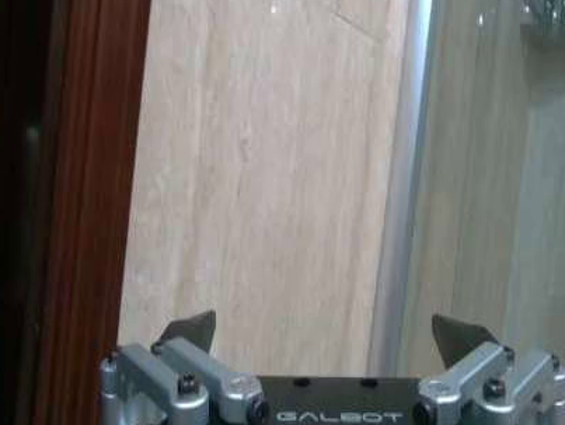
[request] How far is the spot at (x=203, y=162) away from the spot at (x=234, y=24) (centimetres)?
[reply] ~11.9 cm
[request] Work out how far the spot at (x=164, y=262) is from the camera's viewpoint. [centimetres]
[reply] ~47.1 cm
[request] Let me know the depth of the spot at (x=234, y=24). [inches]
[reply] ~19.6 in
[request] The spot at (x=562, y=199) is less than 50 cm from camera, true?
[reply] no
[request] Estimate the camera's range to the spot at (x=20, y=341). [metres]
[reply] ~0.402 m
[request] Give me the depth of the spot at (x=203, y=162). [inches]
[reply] ~19.3 in
